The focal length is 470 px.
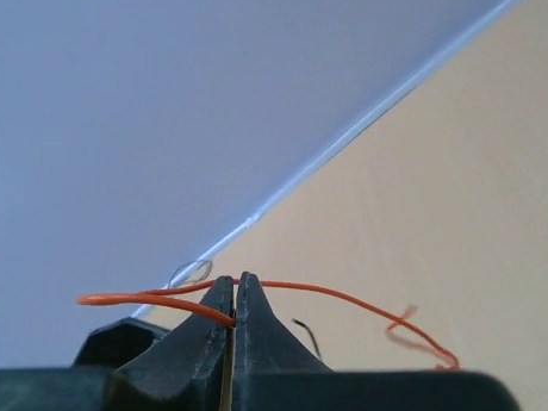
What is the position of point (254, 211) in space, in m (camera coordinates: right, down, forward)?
(-0.030, 0.010, 0.711)

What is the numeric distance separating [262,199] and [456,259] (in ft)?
1.271

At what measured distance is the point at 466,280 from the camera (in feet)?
1.075

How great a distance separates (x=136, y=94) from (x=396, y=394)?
629 millimetres

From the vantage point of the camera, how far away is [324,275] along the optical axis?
458 millimetres

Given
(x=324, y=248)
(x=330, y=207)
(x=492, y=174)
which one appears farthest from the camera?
(x=330, y=207)

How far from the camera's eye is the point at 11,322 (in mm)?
895

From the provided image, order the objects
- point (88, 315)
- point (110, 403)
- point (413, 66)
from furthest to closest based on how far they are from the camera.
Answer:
point (88, 315) → point (413, 66) → point (110, 403)

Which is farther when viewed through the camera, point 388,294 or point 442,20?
point 442,20

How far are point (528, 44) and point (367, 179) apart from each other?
0.628 feet

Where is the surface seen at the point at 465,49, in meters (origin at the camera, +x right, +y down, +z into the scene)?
(0.208, -0.170, 0.526)

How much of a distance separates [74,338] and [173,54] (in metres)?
0.632

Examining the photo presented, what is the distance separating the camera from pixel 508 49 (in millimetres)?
465

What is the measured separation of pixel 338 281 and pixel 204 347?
0.359m

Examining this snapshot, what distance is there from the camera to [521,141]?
37.2 centimetres

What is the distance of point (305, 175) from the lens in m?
0.654

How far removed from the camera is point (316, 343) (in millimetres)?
403

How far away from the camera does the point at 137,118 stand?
0.631m

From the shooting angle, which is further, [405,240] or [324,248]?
[324,248]

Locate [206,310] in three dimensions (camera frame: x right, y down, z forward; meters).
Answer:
(-0.015, 0.024, 0.106)

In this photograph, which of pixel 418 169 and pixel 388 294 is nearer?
pixel 388 294

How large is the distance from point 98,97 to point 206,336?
0.588 meters

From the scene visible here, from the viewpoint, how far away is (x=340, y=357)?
372mm
